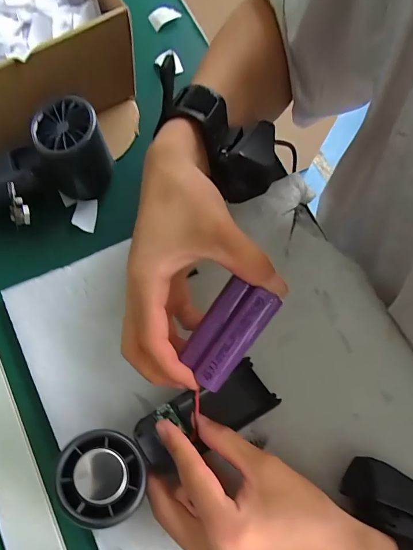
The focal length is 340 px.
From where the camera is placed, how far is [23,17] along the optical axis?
0.325 meters

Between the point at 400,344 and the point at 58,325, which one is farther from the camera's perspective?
the point at 400,344

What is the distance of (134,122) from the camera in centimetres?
36.7

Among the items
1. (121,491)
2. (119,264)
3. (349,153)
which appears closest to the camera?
(121,491)

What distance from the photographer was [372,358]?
0.286 meters

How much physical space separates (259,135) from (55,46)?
0.166m

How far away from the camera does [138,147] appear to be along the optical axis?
35.6 cm

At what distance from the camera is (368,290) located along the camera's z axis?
1.021ft

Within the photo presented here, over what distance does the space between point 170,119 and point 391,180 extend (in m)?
0.158

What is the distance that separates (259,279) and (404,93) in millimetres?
163

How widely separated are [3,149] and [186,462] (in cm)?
29.9

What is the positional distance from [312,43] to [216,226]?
0.580 ft

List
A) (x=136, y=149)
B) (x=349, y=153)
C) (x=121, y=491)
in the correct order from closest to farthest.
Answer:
(x=121, y=491) < (x=349, y=153) < (x=136, y=149)

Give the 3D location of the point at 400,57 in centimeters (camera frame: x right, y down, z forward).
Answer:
(10.7, -11.7, 26.2)

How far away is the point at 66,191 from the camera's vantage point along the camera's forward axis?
1.050 feet

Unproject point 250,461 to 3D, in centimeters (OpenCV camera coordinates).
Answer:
(2.6, 11.1, 18.9)

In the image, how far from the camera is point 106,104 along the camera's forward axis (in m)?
0.367

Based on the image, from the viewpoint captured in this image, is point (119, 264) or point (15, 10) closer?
point (119, 264)

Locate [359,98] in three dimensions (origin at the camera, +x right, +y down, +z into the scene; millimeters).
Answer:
(117, -133, 353)

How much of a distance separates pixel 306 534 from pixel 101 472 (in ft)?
0.378

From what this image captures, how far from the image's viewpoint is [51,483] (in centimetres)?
21.0

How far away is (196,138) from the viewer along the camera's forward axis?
25.5 cm

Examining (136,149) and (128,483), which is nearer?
(128,483)
